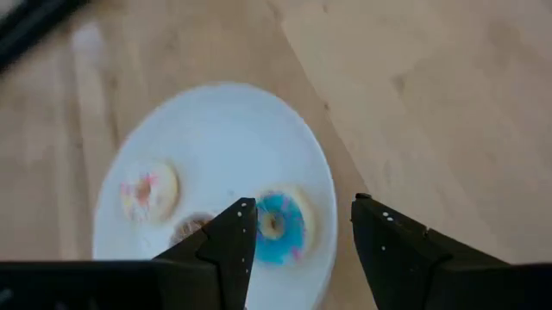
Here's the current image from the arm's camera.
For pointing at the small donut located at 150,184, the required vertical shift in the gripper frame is down.
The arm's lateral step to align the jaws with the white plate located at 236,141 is 4 cm to the left.
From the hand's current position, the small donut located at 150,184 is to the left.
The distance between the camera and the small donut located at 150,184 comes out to 23 cm.
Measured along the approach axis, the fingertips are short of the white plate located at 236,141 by 11 cm.
